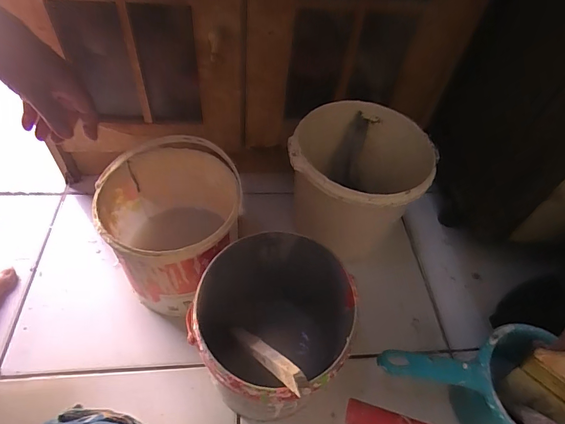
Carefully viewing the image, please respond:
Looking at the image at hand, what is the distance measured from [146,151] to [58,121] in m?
0.122

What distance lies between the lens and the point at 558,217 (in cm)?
56.2

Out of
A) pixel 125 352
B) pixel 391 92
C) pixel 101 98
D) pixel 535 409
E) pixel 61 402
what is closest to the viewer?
pixel 535 409

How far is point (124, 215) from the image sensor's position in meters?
0.532

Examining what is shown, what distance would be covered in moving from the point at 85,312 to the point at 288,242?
0.349m

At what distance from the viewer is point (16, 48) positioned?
1.112 ft

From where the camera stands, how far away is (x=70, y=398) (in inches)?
18.73

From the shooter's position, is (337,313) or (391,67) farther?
(391,67)

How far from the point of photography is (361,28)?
0.541 meters

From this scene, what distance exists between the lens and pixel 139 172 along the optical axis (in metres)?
0.521

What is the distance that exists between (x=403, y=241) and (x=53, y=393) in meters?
0.546

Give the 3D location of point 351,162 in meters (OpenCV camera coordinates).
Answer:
(0.122, -0.088, 0.645)

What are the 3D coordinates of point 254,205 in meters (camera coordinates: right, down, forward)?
(-0.054, -0.013, 0.711)

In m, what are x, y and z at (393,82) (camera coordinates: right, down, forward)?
(0.192, -0.223, 0.627)

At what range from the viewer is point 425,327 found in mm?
587

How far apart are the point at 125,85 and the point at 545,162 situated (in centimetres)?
63.3

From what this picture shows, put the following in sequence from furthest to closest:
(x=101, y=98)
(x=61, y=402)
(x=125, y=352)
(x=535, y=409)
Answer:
(x=101, y=98) → (x=125, y=352) → (x=61, y=402) → (x=535, y=409)

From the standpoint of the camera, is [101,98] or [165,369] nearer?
[165,369]

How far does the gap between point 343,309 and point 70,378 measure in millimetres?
377

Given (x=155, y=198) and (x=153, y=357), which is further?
(x=155, y=198)

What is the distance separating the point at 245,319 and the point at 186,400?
0.133m

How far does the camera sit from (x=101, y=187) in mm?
462

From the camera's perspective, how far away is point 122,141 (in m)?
0.610
